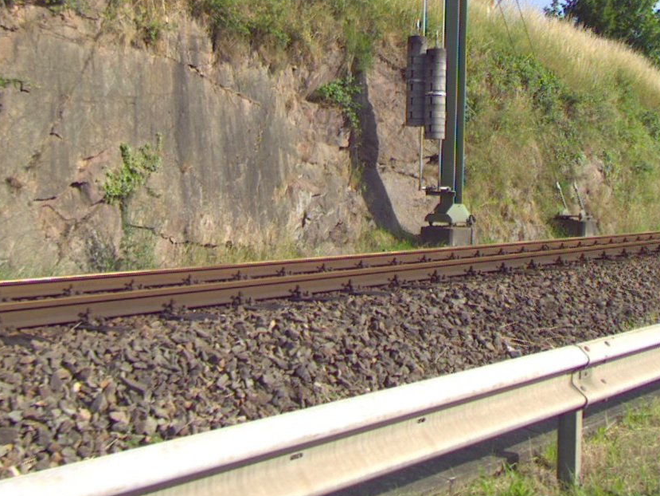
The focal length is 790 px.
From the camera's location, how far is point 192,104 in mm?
11350

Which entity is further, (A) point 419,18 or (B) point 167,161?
(A) point 419,18

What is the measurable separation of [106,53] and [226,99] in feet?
7.33

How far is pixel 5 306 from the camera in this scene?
5.87 metres

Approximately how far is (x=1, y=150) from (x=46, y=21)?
1813 millimetres

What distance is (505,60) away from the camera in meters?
19.7

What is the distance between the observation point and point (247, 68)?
1230cm

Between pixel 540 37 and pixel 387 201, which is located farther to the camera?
pixel 540 37

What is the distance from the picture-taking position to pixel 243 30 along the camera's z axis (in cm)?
1229

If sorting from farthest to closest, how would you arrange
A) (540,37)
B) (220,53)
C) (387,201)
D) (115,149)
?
(540,37) → (387,201) → (220,53) → (115,149)

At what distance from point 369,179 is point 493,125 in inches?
161

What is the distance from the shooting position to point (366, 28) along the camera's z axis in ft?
47.9

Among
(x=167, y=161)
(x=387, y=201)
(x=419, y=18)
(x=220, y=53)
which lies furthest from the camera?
(x=387, y=201)

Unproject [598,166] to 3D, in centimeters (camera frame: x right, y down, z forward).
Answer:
(687, -206, 2113)

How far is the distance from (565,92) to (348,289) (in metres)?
16.3

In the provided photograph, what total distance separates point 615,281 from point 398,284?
2.63 meters

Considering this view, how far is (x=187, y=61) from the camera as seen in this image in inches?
448

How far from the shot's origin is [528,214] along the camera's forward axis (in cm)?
1764

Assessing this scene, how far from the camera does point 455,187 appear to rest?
1479 cm

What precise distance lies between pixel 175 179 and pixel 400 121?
6097 millimetres

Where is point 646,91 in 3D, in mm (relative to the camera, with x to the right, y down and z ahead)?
(11032, -5323, 28715)

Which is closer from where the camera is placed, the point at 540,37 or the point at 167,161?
the point at 167,161

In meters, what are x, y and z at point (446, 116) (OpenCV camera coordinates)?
(2.13, -2.36, 14.82)
